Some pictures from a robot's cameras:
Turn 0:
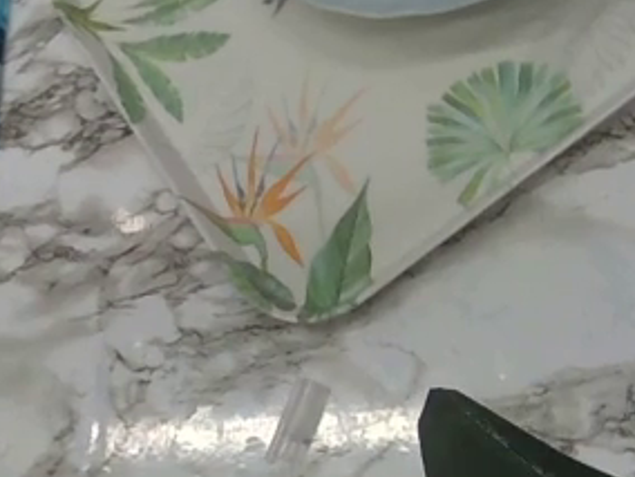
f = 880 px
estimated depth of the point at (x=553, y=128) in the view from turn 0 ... 0.413 metres.
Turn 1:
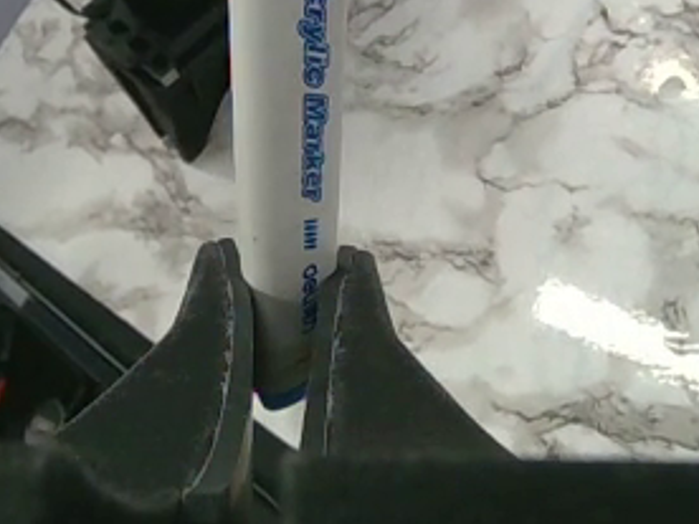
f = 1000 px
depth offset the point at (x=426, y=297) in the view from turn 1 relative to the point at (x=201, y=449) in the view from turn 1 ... 0.369 metres.
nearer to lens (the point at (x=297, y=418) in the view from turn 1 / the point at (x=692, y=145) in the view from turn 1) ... The point at (x=297, y=418) in the view from turn 1.
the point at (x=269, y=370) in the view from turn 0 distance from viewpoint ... 0.428 metres.
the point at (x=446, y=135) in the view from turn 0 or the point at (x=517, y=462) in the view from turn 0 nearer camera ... The point at (x=517, y=462) in the view from turn 0.
